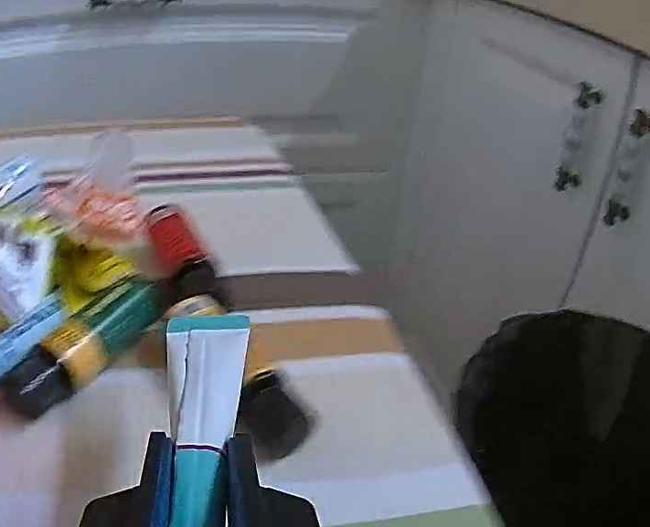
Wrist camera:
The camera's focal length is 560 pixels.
- range delta the spot at (114,91) minus the spot at (249,262): 42 centimeters
- range delta the spot at (420,231) minus the spot at (503,488): 47 centimeters
- range delta the spot at (592,426) minus the spot at (126,270): 17 centimeters
- 3D dist the spot at (114,91) to the spot at (468,426): 63 centimeters
- camera range to the spot at (468,426): 30 centimeters
